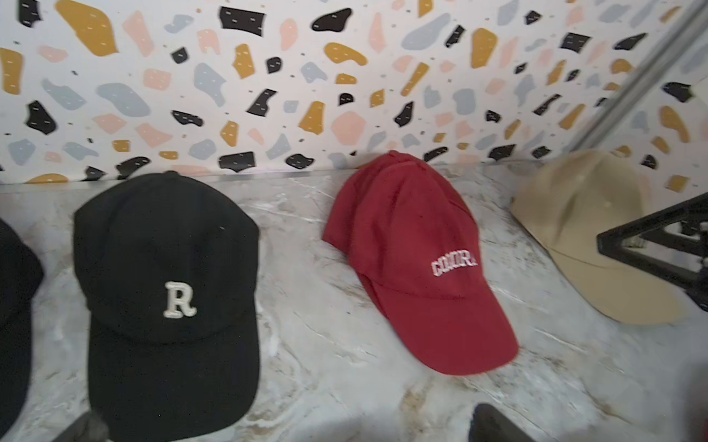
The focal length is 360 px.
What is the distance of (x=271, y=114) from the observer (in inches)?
19.13

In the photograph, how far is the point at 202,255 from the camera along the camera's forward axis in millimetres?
328

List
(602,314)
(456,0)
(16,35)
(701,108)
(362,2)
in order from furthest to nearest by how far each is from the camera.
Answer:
(701,108) > (602,314) > (456,0) > (362,2) > (16,35)

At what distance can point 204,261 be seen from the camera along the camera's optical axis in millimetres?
328

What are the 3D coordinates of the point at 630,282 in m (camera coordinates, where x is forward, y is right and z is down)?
(0.591, 0.375, 0.080)

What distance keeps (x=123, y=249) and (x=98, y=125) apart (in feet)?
0.641

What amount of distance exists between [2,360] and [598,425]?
0.603 m

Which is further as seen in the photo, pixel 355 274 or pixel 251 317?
pixel 355 274

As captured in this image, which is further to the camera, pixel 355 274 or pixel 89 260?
pixel 355 274

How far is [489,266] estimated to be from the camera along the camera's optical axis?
551 millimetres

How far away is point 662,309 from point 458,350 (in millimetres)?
345

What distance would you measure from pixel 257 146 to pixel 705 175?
68.3 centimetres

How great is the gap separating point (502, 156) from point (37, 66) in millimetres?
735

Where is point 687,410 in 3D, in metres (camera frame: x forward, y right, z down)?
(0.505, 0.377, 0.205)

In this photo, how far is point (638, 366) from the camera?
52.3 centimetres

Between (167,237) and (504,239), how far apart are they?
48.2 cm

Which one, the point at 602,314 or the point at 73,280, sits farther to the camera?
the point at 602,314

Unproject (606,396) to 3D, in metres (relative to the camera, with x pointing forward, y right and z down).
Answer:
(0.479, 0.280, 0.187)

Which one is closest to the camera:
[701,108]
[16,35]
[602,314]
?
[16,35]

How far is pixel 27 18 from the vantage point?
29.6 centimetres

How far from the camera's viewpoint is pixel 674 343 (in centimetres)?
56.7

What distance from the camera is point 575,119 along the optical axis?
748 millimetres

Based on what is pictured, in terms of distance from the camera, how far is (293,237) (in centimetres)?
47.6
